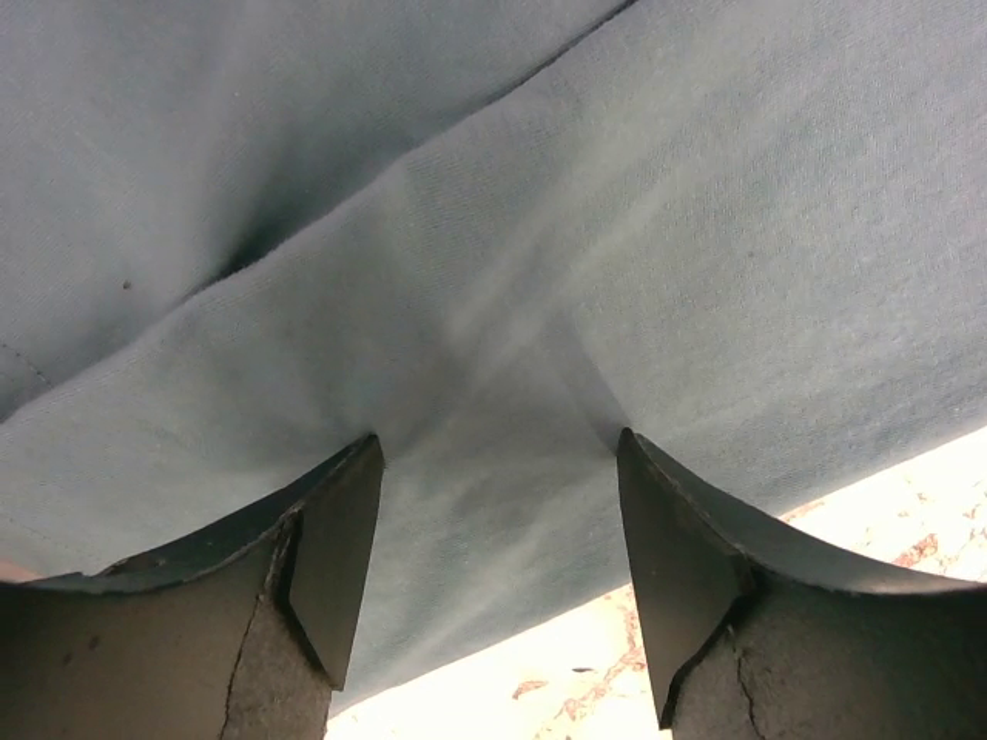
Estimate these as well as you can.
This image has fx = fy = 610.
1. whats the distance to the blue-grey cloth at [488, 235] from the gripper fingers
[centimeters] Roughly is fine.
It measures 5 cm.
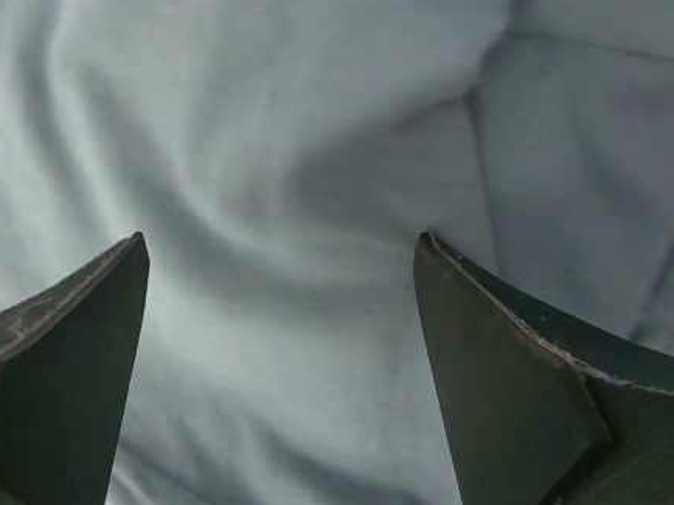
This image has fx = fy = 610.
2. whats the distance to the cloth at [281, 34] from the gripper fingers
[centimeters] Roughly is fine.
It measures 6 cm.
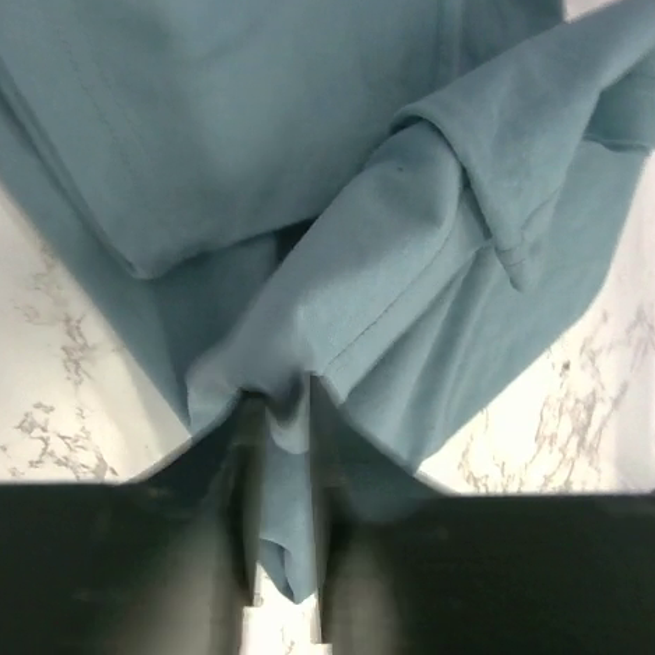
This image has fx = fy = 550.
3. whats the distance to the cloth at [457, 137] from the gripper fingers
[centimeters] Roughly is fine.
It measures 9 cm.
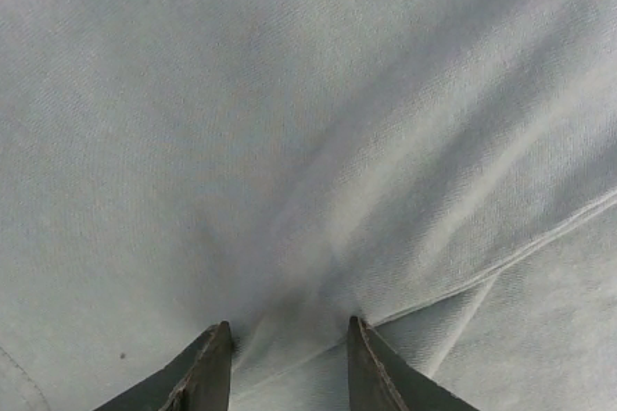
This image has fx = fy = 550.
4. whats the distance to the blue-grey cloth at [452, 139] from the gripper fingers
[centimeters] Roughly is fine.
It measures 7 cm.
